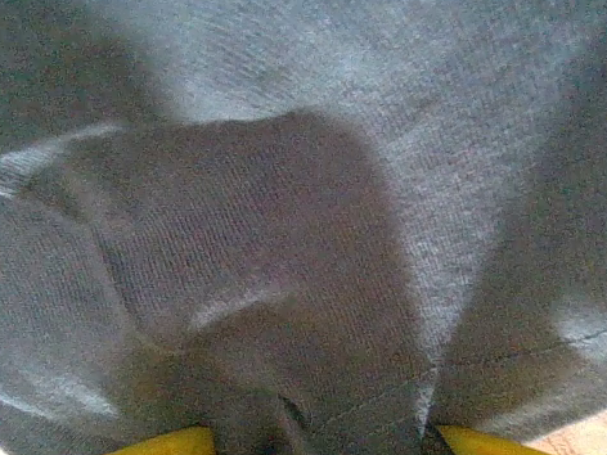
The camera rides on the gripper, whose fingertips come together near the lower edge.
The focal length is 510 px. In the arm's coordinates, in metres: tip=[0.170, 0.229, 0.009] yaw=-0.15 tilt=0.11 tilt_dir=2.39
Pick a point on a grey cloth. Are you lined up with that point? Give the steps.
Grey cloth: pixel (310, 206)
Spot straight below the gripper: (319, 453)
Error right in the image ≈ 0.000 m
Error up in the image ≈ 0.048 m
Image right, in the arm's axes = (cos(yaw), sin(yaw)) = (cos(-0.15), sin(-0.15)) = (0.989, -0.149)
Image up, in the arm's axes = (-sin(yaw), cos(yaw)) = (0.149, 0.989)
Move = error right * image right + error up * image up = 0.000 * (0.989, -0.149) + 0.048 * (0.149, 0.989) = (0.007, 0.047) m
Goal = tip + move = (0.170, 0.229) + (0.007, 0.047) = (0.177, 0.276) m
Distance to move = sqrt(0.007^2 + 0.047^2) = 0.048 m
Lined up (within 0.02 m)? 0.048 >= 0.02, so no
